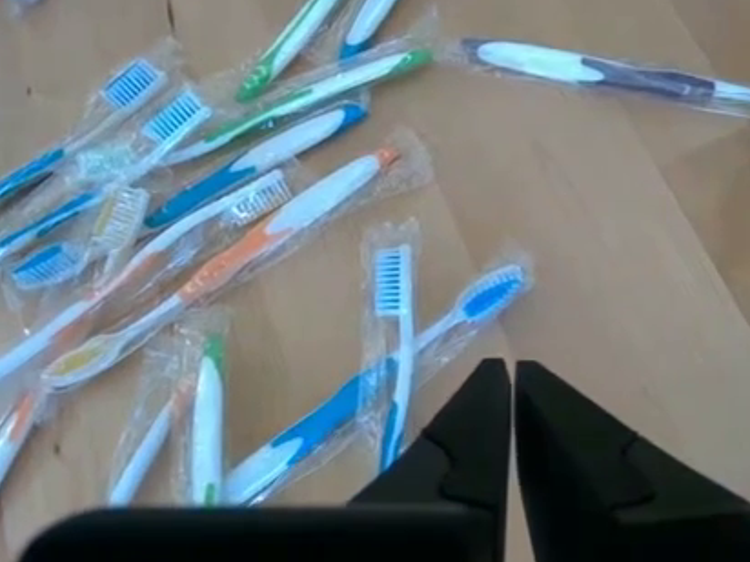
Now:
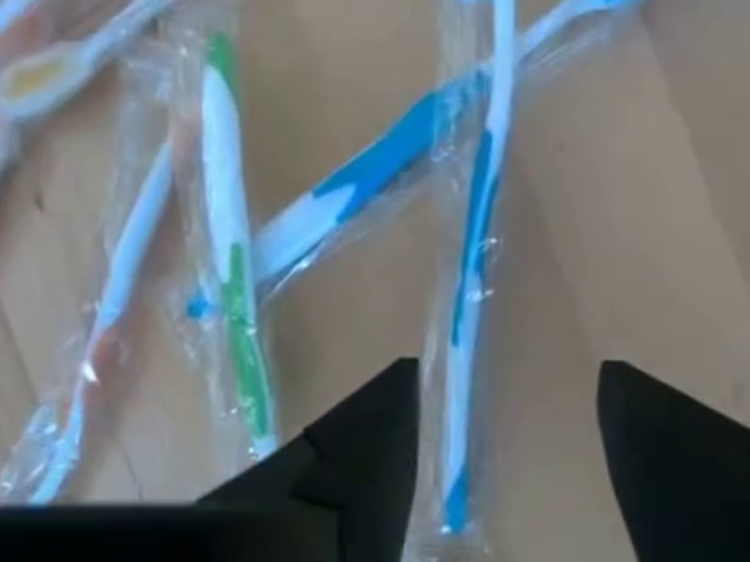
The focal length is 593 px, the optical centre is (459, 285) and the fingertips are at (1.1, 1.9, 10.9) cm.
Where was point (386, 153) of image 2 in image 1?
[326, 416]
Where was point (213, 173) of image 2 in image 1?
[200, 430]
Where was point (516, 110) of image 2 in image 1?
[415, 384]
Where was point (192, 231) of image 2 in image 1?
[177, 474]
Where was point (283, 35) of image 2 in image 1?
[259, 334]
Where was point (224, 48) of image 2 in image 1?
[218, 343]
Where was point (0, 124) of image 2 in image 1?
[43, 393]
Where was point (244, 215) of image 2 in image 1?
[219, 460]
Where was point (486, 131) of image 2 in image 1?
[394, 401]
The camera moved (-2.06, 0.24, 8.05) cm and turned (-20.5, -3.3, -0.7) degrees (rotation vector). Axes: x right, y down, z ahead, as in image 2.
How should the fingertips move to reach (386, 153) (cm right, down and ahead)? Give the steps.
Match in image 1: (326, 416)
Lens distortion: small
With the camera's turn undone = (326, 416) rotated by (20.5, 3.3, 0.7) degrees = (363, 200)
Shift in y = 200 - 153 = 47 px
Pixels from centre = 200 - 285 = -85 px
Depth = (focal length * move down - pixels from centre * move ahead) / shift = (593 * 0.24 - (-85) * 8.05) / 47 = (142.32 - (-684.25)) / 47 = 826.57 / 47 = 17.6 cm
Right of the camera = (x - centre x) * depth / focal length = (386 - 459) * 17.6 / 593 = -2.2 cm
Down from the camera = (y - centre y) * depth / focal length = (153 - 285) * 17.6 / 593 = -3.9 cm
From the fingertips = (right, down, depth) - fingertips = (-2.2, -3.9, 17.6) - (1.1, 1.9, 10.9) = (-3.3, -5.8, 6.7) cm
Between the fingers? no
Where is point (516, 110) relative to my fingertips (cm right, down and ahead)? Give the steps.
Match in image 1: (415, 384)
Lens distortion: small
With the camera's turn undone = (415, 384) rotated by (20.5, 3.3, 0.7) degrees = (450, 169)
Shift in x = 450 - 516 = -66 px
Pixels from centre = 450 - 459 = -9 px
Depth = (focal length * move right - pixels from centre * move ahead) / shift = (593 * (-2.06) - (-9) * 8.05) / (-66) = (-1221.58 - (-72.45)) / (-66) = -1149.13 / (-66) = 17.4 cm
Right of the camera = (x - centre x) * depth / focal length = (516 - 459) * 17.4 / 593 = 1.7 cm
Down from the camera = (y - centre y) * depth / focal length = (110 - 285) * 17.4 / 593 = -5.1 cm
From the fingertips = (right, down, depth) - fingertips = (1.7, -5.1, 17.4) - (1.1, 1.9, 10.9) = (0.6, -7.0, 6.5) cm
Between the fingers? no
